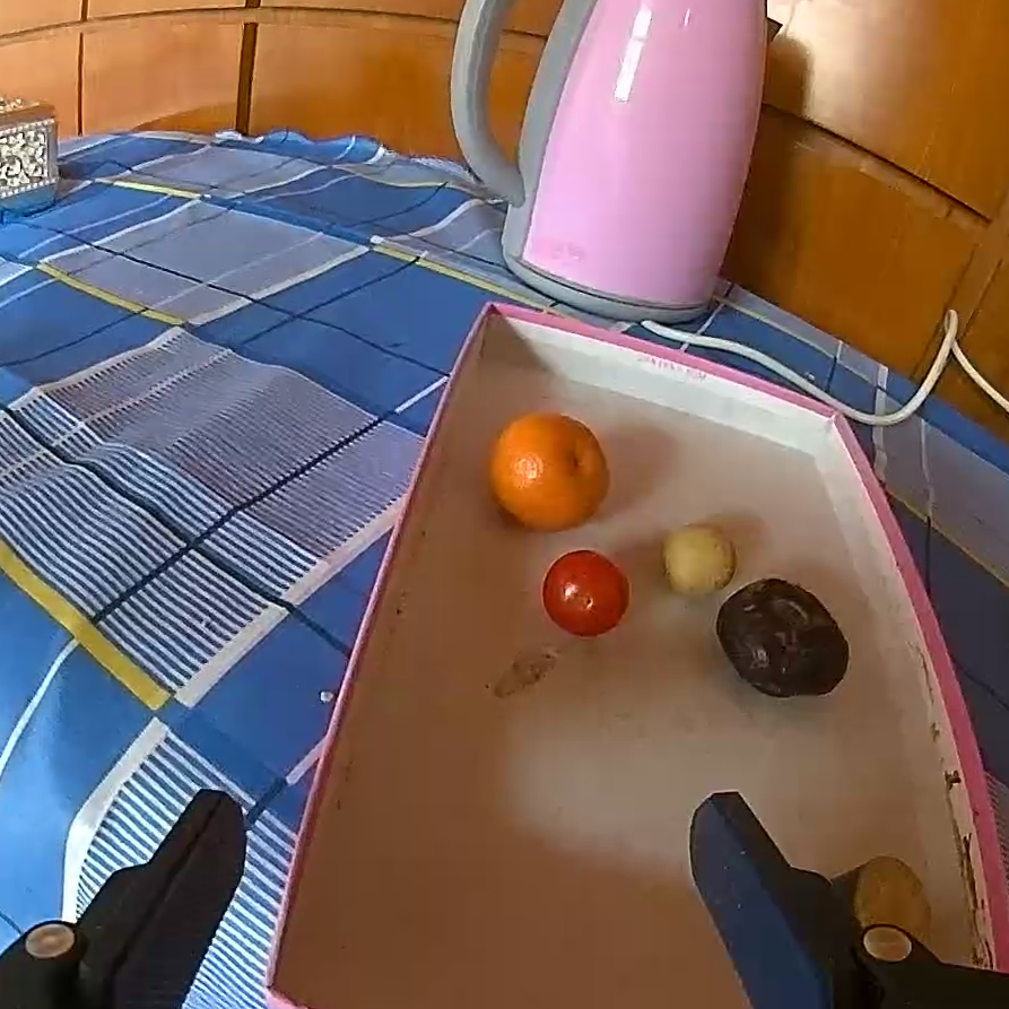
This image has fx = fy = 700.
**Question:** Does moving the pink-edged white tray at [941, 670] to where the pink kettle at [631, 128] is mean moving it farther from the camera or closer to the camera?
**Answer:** Farther.

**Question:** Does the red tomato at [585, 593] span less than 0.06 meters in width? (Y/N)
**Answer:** Y.

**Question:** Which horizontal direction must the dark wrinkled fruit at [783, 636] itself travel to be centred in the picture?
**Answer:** Left.

